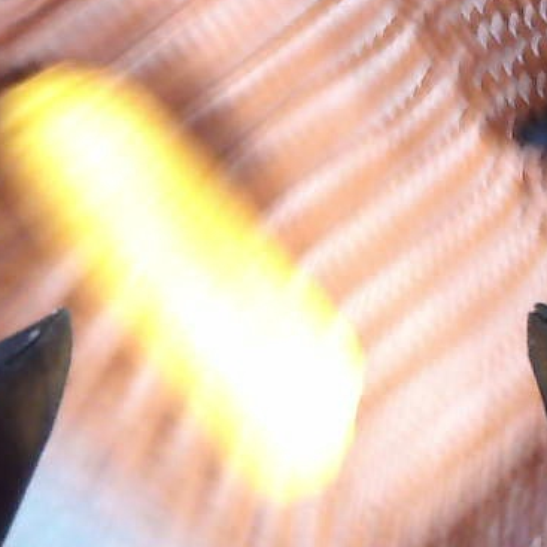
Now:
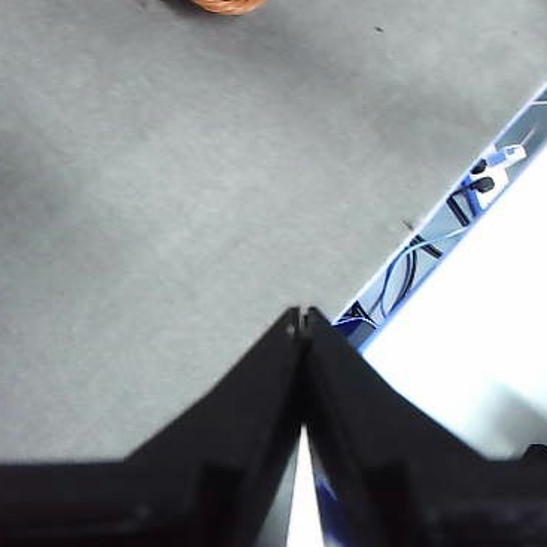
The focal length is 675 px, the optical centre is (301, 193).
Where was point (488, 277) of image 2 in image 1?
out of view
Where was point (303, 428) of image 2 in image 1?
on the gripper
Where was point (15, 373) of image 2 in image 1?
out of view
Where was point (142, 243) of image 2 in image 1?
out of view
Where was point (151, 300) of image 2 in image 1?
out of view
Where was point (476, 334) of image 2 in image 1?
out of view
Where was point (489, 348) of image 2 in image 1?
out of view
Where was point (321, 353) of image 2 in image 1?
on the gripper
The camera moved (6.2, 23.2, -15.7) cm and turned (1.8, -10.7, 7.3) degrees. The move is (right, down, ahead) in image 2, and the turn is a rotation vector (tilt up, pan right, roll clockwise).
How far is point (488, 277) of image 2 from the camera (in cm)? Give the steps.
Same point in image 1: out of view, so can't triangulate
Estimated depth: about 49.5 cm
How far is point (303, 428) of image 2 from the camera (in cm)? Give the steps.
Same point in image 1: it moves with the camera, so can't triangulate
Estimated depth: about 11.9 cm
